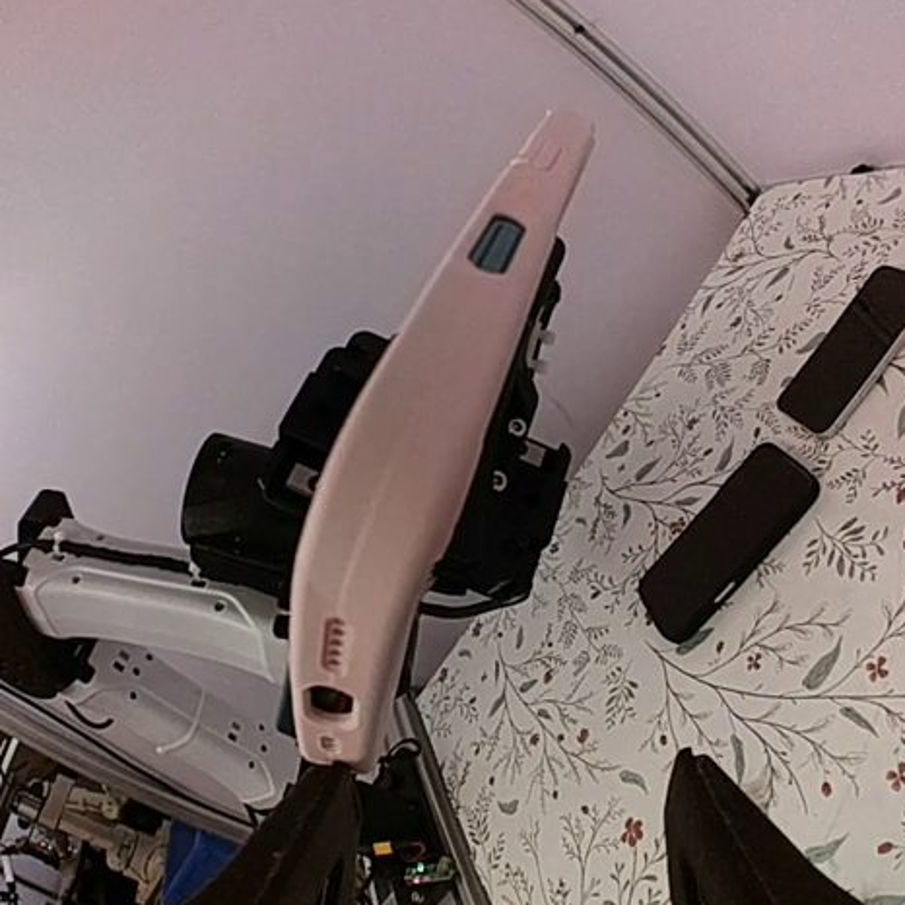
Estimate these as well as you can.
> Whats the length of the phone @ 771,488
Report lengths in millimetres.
My estimate is 148 mm.
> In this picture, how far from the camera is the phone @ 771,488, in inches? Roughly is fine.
Depth: 17 in.
